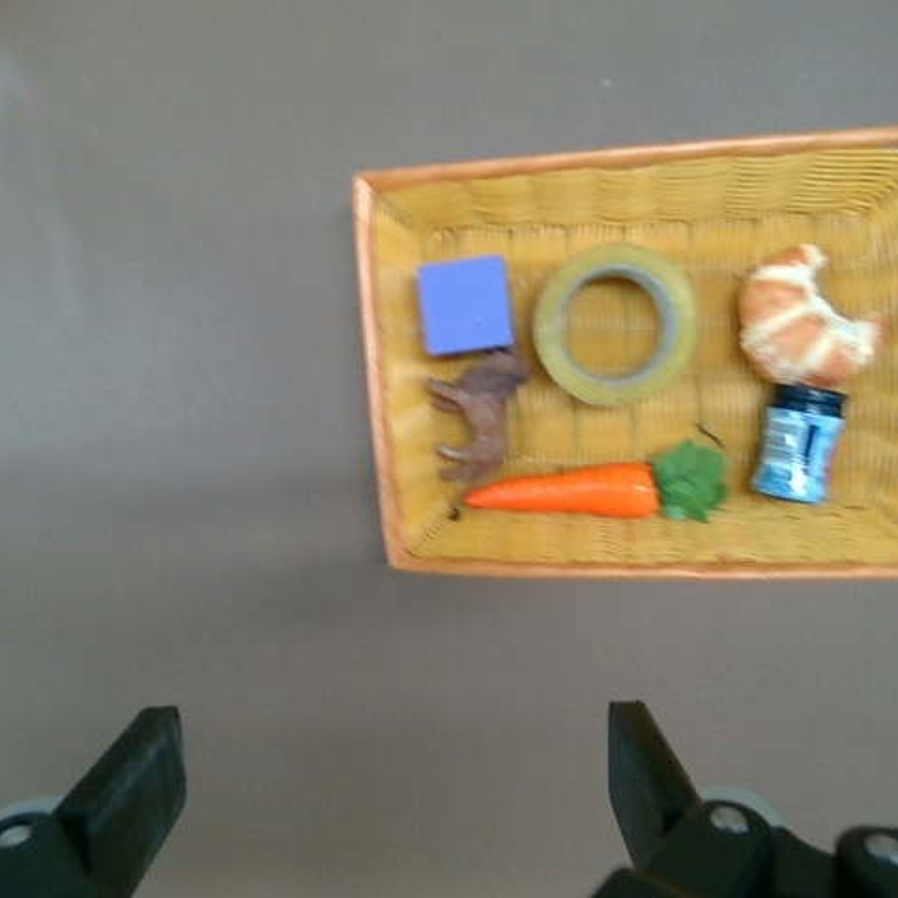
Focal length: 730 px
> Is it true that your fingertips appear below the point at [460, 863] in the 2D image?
no
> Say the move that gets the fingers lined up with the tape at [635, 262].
143 mm right, 149 mm up
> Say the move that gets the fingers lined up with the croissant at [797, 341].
250 mm right, 96 mm up
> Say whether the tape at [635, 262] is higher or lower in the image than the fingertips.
higher
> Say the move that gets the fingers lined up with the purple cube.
27 mm right, 130 mm up
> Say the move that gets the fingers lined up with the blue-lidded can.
258 mm right, 46 mm up
